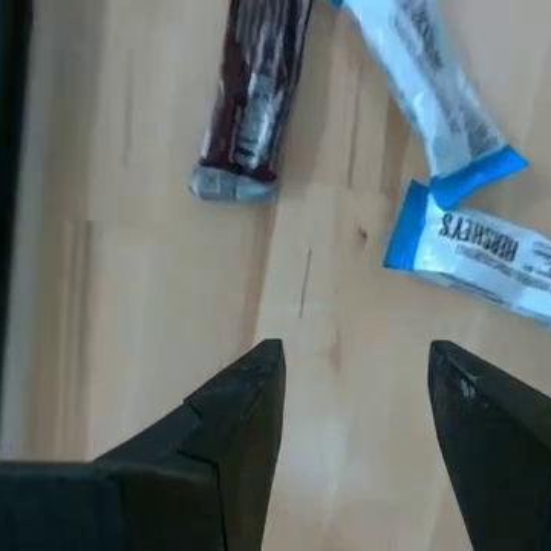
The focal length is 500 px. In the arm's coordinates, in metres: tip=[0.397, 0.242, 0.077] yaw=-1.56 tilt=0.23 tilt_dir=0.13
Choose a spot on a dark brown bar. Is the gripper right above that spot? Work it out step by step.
Dark brown bar: pixel (256, 94)
Spot straight below the gripper: (350, 303)
Error right in the image ≈ -0.033 m
Error up in the image ≈ 0.074 m
Image right, in the arm's axes = (cos(yaw), sin(yaw)) = (cos(-1.56), sin(-1.56)) = (0.011, -1.000)
Image up, in the arm's axes = (-sin(yaw), cos(yaw)) = (1.000, 0.011)
Move = error right × image right + error up × image up = -0.033 × (0.011, -1.000) + 0.074 × (1.000, 0.011) = (0.074, 0.034) m
Goal = tip + move = (0.397, 0.242) + (0.074, 0.034) = (0.471, 0.276) m
Distance to move = √(0.074² + 0.034²) = 0.081 m
Lined up (within 0.02 m)? 0.081 ≥ 0.02, so no
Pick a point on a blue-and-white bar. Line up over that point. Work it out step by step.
Blue-and-white bar: pixel (508, 264)
Spot straight below the gripper: (350, 303)
Error right in the image ≈ 0.055 m
Error up in the image ≈ 0.016 m
Image right, in the arm's axes = (cos(yaw), sin(yaw)) = (cos(-1.56), sin(-1.56)) = (0.011, -1.000)
Image up, in the arm's axes = (-sin(yaw), cos(yaw)) = (1.000, 0.011)
Move = error right × image right + error up × image up = 0.055 × (0.011, -1.000) + 0.016 × (1.000, 0.011) = (0.017, -0.055) m
Goal = tip + move = (0.397, 0.242) + (0.017, -0.055) = (0.414, 0.187) m
Distance to move = √(0.017² + (-0.055)²) = 0.058 m
Already lined up (within 0.02 m)? 0.058 ≥ 0.02, so no
